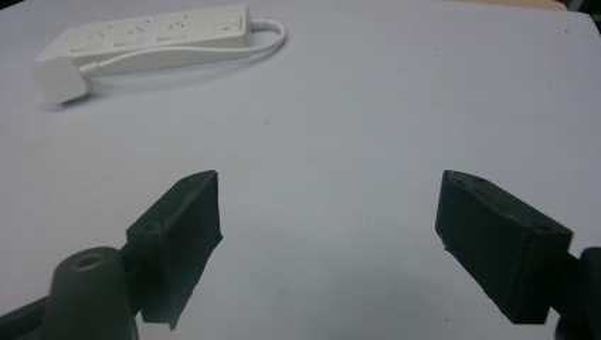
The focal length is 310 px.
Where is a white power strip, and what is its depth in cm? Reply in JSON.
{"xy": [201, 36], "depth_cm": 30.9}
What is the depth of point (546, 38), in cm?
29.1
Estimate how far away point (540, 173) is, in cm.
18.6
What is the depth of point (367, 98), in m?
0.253
